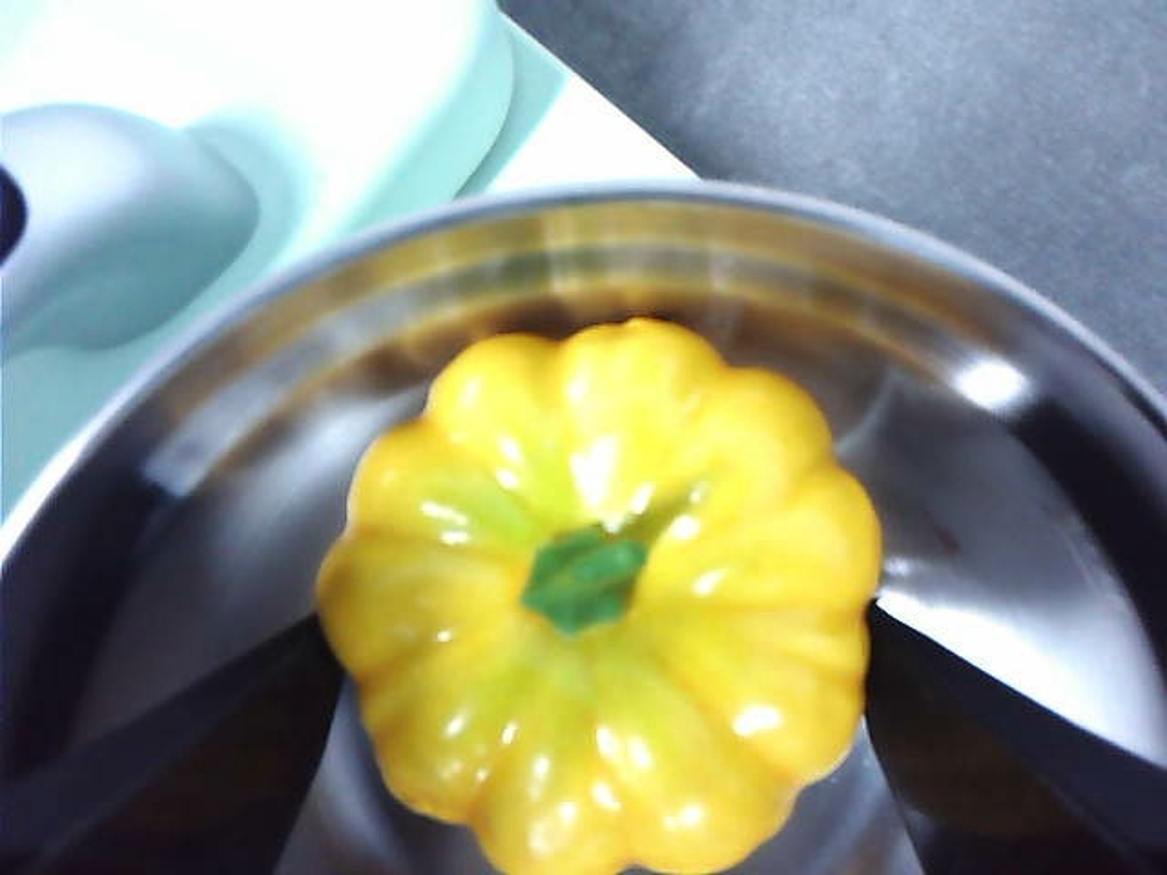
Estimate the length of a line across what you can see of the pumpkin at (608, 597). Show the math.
True span ~ 7.2 cm
Endpoints: (320, 597), (868, 597)
Apparent span = 868 - 320 = 548 px
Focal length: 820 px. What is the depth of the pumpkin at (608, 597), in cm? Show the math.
Depth = focal length * true span / apparent span = 820 * 7.2 / 548 = 10.8 cm
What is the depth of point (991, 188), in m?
0.230
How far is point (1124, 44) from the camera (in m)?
0.229
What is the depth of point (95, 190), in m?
0.109
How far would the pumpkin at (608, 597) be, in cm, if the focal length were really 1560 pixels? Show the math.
Depth = focal length * true span / apparent span = 1560 * 7.2 / 548 = 20.5 cm
